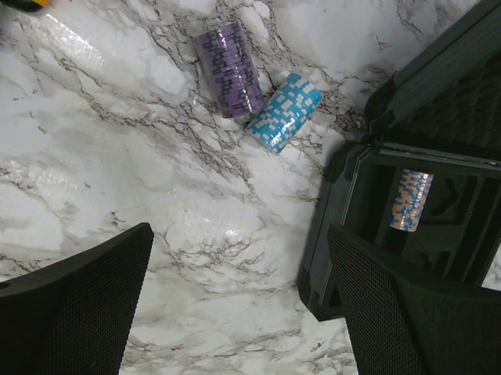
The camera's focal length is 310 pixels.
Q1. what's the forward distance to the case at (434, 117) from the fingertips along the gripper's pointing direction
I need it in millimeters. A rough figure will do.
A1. 173mm or so.

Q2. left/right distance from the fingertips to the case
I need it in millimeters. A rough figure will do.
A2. For the case: 190mm to the right.

